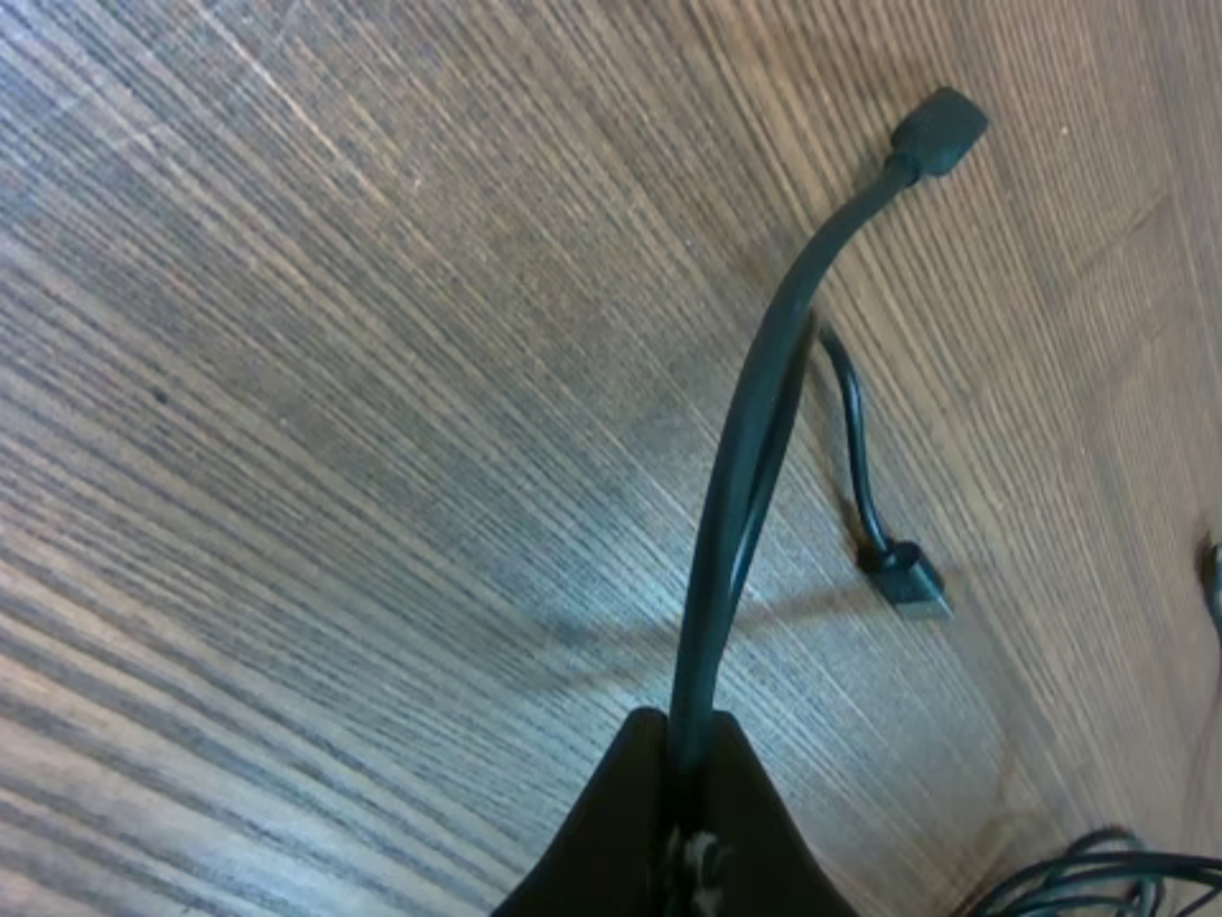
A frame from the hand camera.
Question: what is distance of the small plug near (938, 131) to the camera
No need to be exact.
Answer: It's about 16 cm away.

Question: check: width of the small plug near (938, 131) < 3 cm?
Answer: Yes.

